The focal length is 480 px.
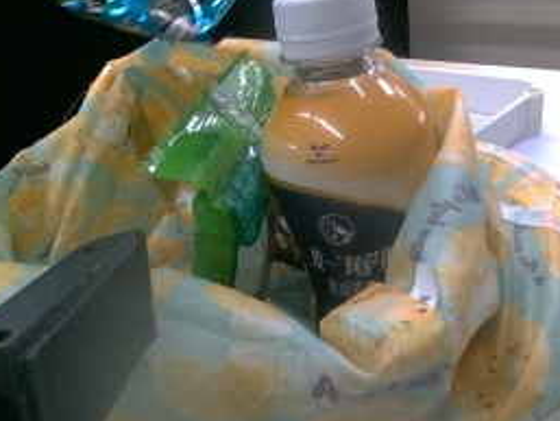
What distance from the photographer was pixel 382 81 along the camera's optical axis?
0.143 metres

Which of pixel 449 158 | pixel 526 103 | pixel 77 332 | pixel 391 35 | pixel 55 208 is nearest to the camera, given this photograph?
pixel 77 332

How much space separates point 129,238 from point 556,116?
1.365 feet

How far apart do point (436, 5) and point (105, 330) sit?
179.9 centimetres

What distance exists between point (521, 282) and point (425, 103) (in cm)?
6.6

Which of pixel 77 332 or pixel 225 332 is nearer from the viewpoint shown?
pixel 77 332

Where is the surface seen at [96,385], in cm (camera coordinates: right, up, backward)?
(-2.7, -2.6, -7.2)

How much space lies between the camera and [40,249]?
0.241 metres

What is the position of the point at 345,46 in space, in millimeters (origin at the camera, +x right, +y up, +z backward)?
(19, 47, -135)

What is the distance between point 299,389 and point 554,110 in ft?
1.316

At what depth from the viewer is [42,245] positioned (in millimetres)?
241

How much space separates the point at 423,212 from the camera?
0.438 feet

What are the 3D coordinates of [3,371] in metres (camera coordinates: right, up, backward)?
(-0.031, -0.018, -0.056)

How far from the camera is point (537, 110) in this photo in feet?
1.196

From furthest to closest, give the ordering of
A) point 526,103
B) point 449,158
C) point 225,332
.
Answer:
point 526,103, point 449,158, point 225,332

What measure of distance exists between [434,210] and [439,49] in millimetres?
1758

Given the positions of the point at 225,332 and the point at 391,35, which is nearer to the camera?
the point at 225,332

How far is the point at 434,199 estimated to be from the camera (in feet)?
0.437

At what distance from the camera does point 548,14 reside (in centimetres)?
134.9

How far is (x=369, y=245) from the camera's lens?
15.4 centimetres

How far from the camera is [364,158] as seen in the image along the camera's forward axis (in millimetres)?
138

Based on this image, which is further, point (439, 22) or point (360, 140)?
point (439, 22)

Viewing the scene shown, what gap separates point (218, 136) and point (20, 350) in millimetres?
116
